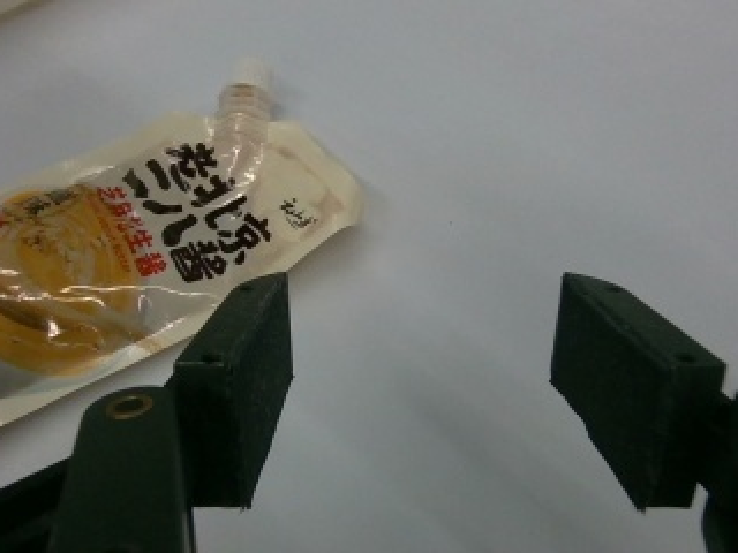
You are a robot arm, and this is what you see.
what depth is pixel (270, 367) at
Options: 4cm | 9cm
9cm
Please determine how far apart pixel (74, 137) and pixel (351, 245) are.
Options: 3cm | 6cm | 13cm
13cm
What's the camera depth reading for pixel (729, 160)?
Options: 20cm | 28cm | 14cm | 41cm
20cm
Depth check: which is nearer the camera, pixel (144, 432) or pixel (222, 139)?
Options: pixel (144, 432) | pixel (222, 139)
pixel (144, 432)
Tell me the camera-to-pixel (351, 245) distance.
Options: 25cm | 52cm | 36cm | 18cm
18cm
